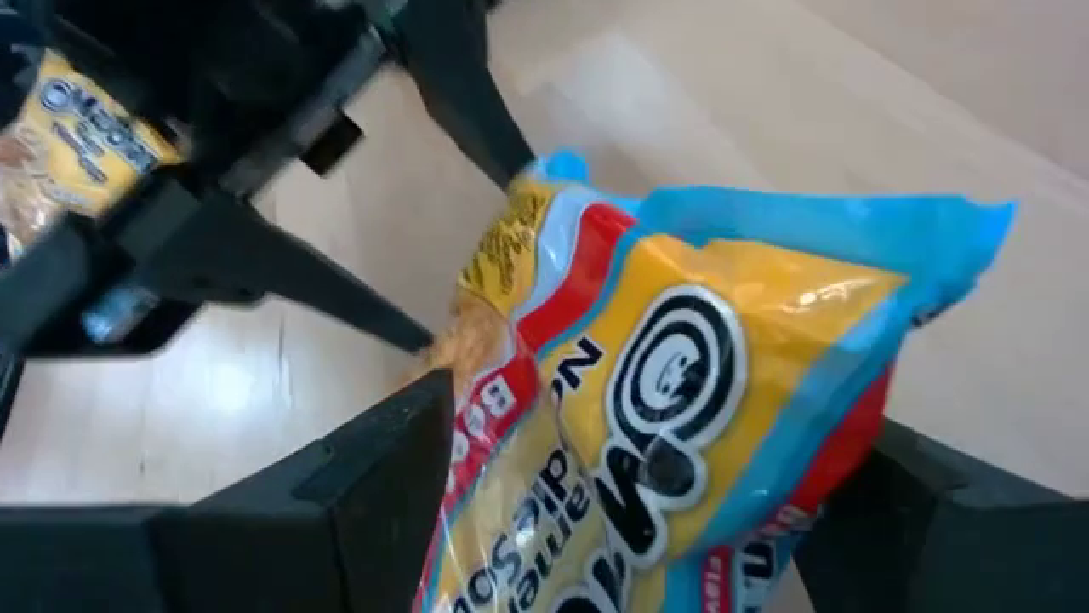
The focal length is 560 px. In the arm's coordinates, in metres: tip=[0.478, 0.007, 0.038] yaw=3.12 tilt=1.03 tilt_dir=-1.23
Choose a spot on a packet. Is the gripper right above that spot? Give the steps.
Packet: pixel (681, 392)
Going straight down, the gripper lands at: (595, 400)
Gap right in the image ≈ 0.023 m
Gap up in the image ≈ -0.012 m
Image right, in the arm's axes = (cos(yaw), sin(yaw)) = (cos(3.12), sin(3.12)) = (-1.000, 0.022)
Image up, in the arm's axes = (-sin(yaw), cos(yaw)) = (-0.022, -1.000)
Move = gap right · image right + gap up · image up = 0.023 · (-1.000, 0.022) + (-0.012) · (-0.022, -1.000) = (-0.023, 0.013) m
New position = tip + move = (0.478, 0.007) + (-0.023, 0.013) = (0.455, 0.020) m
Length of the move = √((-0.023)² + 0.013²) = 0.026 m
Lined up (within 0.02 m)? 0.026 ≥ 0.02, so no
